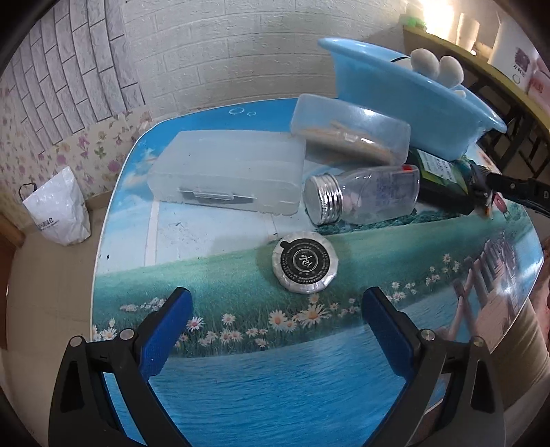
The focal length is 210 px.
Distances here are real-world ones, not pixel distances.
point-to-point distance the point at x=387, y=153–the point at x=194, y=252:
15.1 cm.
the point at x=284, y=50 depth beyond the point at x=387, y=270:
35.2 cm.
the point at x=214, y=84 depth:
53.7 cm.
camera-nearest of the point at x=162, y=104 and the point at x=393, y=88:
The point at x=393, y=88.
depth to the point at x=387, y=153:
12.9 cm.
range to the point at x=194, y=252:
13.1 cm.
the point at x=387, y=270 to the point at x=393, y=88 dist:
14.9 cm.
